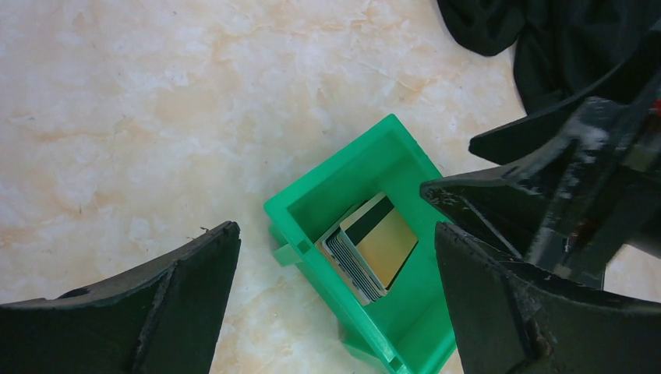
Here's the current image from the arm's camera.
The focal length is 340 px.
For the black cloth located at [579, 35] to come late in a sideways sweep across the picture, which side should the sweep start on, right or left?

Left

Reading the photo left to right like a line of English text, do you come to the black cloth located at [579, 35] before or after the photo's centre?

After

